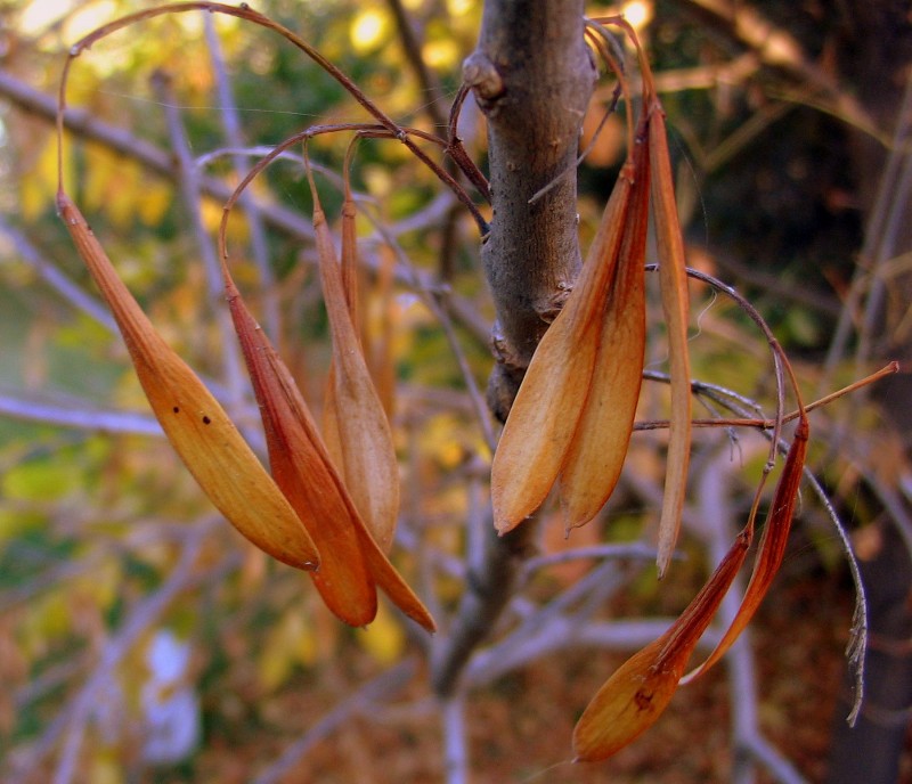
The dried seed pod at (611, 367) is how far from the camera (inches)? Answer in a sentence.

The distance between the lens and the dried seed pod at (611, 367) is 4.2 inches.

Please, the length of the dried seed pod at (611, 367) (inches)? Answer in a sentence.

The length of the dried seed pod at (611, 367) is about 1.4 inches.

